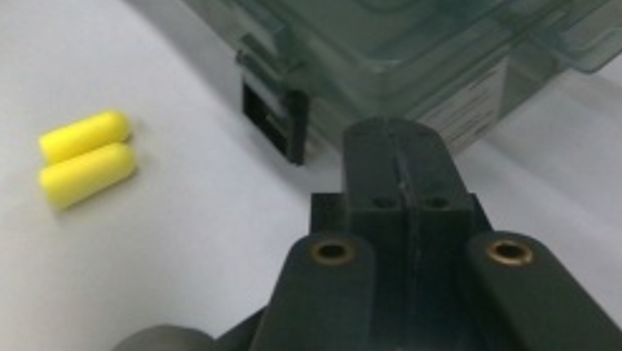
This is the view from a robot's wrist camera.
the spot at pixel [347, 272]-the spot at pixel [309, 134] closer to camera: the spot at pixel [347, 272]
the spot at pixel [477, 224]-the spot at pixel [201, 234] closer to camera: the spot at pixel [477, 224]
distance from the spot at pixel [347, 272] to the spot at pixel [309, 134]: 9.7 cm
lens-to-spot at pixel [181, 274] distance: 14.2 cm
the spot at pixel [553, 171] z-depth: 14.0 cm
